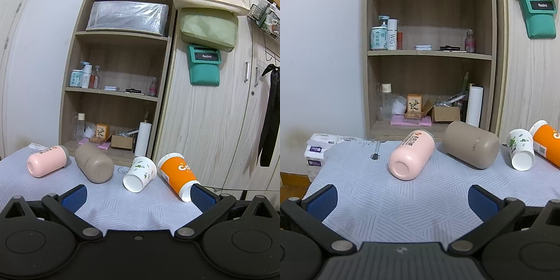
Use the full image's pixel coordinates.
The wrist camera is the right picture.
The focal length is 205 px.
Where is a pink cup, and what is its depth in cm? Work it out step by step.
Position in the image: (412, 154)
Endpoints: (400, 144), (425, 165)
Size in the image = √((425 - 400)² + (165 - 144)²) = 33 px
True size ≈ 5.9 cm
Distance from the camera = focal length × true size / size in the image = 205 × 5.9 / 33 = 36.7 cm
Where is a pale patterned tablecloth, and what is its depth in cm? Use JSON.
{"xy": [398, 202], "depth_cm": 29.8}
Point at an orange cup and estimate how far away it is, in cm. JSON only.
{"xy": [553, 145], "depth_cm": 38.3}
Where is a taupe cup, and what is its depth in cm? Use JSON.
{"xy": [472, 145], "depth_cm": 36.9}
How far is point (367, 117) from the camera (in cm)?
79.7
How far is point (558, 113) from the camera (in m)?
0.636
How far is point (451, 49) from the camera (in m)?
0.797
